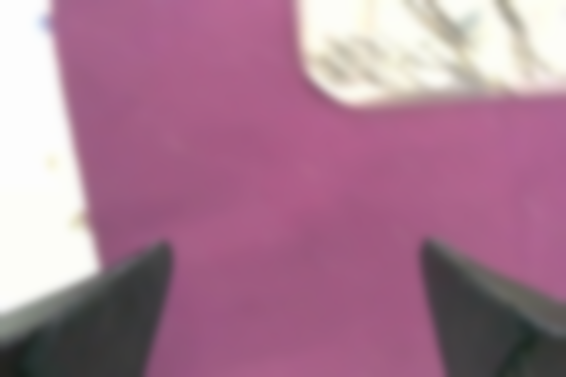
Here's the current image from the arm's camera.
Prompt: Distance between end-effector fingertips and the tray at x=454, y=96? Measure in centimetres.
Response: 22.4 centimetres

